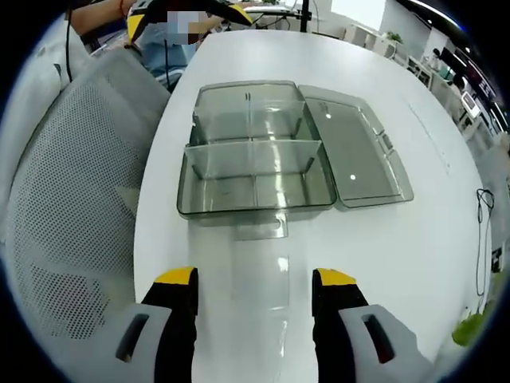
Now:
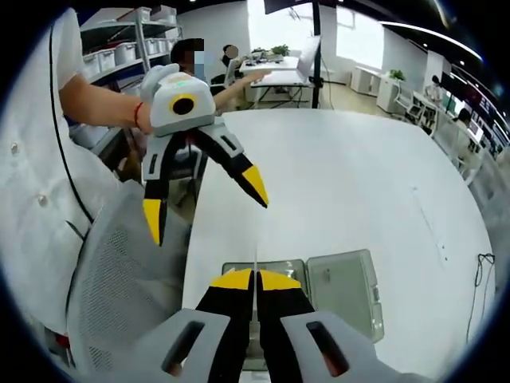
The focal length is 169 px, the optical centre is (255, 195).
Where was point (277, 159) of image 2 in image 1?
[263, 51]
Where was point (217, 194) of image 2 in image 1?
[201, 71]
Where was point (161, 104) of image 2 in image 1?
out of view
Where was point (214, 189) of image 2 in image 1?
[198, 69]
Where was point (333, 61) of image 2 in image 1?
[327, 15]
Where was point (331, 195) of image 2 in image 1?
[318, 72]
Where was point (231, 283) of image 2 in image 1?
moved
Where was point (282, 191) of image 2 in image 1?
[267, 65]
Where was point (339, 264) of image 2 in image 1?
[335, 102]
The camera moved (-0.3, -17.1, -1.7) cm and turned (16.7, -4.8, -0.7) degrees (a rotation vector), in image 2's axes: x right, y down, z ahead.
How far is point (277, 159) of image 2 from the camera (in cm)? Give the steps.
Match in image 1: (263, 51)
Lens distortion: too large to triangulate
Estimated depth ≈ 42.0 cm
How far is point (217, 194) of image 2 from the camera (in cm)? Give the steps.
Match in image 1: (201, 71)
Lens distortion: too large to triangulate
Estimated depth ≈ 36.2 cm
